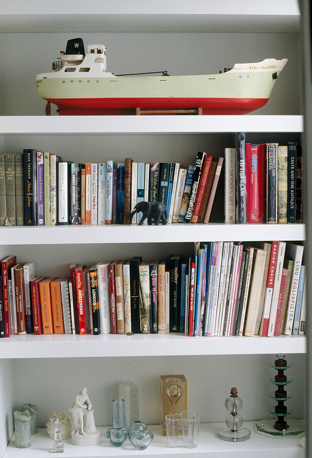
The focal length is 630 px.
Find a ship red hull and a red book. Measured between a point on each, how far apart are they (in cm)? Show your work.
Ship red hull: at (155, 104), depth ≈ 191.3 cm
Red book: at (256, 182), depth ≈ 191.8 cm
Gap in the image plane ≈ 38.6 cm
Depth gap = 191.8 − 191.3 = 0.5 cm
Straight-line distance = √(gap in the image plane² + depth gap²) = √(38.6² + 0.5²) = 38.6 cm
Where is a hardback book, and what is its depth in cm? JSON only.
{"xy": [269, 289], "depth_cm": 192.9}
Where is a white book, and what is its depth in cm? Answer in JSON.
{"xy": [293, 285], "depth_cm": 192.2}
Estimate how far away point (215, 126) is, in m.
1.870
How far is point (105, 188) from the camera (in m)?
1.954
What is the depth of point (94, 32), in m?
2.057
